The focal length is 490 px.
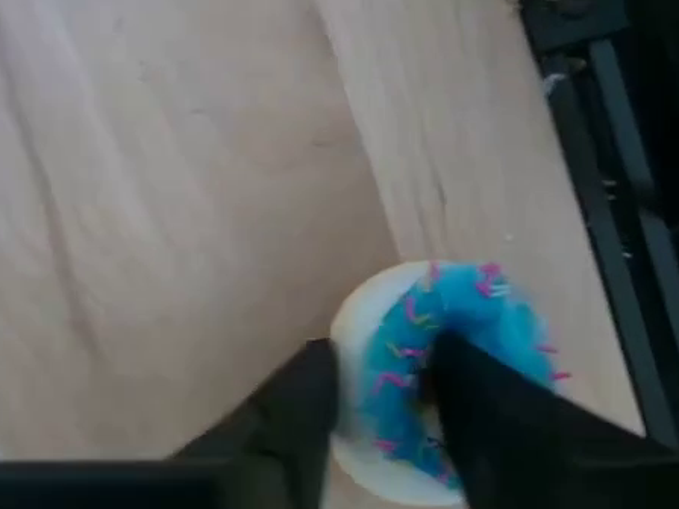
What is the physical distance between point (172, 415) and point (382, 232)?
0.060 m

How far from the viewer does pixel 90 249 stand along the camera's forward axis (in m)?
0.101

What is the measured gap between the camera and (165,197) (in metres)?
0.102

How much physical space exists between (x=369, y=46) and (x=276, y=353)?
69mm

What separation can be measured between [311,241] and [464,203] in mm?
35

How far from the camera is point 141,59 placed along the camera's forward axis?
101mm

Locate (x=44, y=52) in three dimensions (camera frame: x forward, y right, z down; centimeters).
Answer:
(9.9, -6.0, -4.1)

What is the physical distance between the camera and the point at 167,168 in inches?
4.03

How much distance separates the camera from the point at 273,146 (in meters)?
0.105

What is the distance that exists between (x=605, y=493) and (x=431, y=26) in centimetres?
9.5

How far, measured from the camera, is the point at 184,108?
0.102 m

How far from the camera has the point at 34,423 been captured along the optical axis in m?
0.100

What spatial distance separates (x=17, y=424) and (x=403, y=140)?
0.101 meters

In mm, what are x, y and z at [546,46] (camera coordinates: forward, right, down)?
(111, 46, -47)

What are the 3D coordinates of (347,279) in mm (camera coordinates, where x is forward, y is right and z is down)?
(107, 2, 5)

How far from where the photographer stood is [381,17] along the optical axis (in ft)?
0.350

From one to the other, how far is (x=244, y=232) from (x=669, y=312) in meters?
0.102

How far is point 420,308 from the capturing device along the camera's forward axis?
9.3 centimetres
